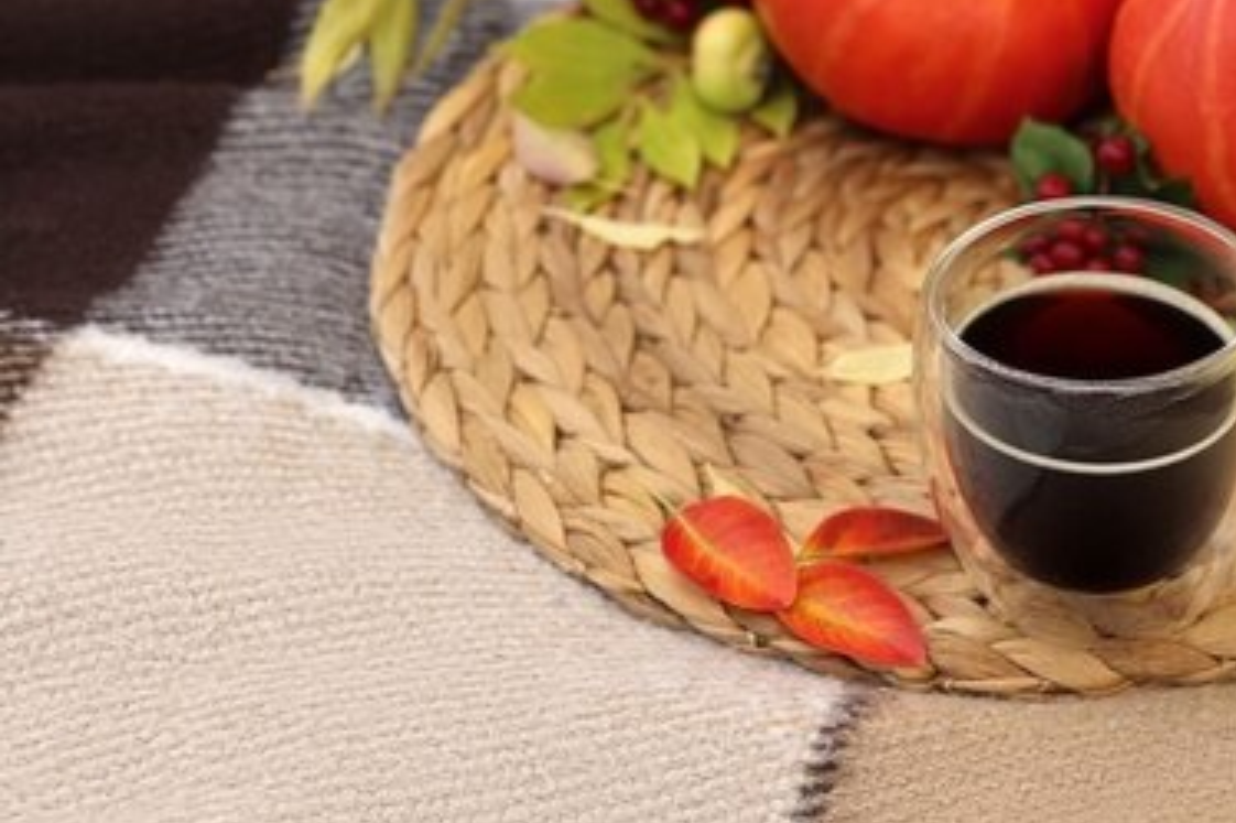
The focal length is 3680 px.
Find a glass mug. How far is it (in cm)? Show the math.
Position in the image: (1098, 411)
Edge pixels: (1088, 196), (1112, 632)
Size in pixels = √((1112 - 1088)² + (632 - 196)²) = 437 px
True size ≈ 10.8 cm
Distance = focal length × true size / size in pixels = 3680 × 10.8 / 437 = 90.9 cm
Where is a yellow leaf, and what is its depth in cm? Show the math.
Position in the image: (629, 229)
Edge pixels: (546, 216), (702, 239)
Size in pixels = √((702 - 546)² + (239 - 216)²) = 158 px
True size ≈ 4.5 cm
Distance = focal length × true size / size in pixels = 3680 × 4.5 / 158 = 104.8 cm
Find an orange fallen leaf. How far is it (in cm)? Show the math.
Position in the image: (874, 533)
Edge pixels: (804, 540), (943, 530)
Size in pixels = √((943 - 804)² + (540 - 530)²) = 139 px
True size ≈ 3.6 cm
Distance = focal length × true size / size in pixels = 3680 × 3.6 / 139 = 95.3 cm
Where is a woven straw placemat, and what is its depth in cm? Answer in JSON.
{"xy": [761, 411], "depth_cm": 100.1}
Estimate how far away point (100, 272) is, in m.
1.036
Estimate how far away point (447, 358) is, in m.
1.006
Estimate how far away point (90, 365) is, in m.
0.997
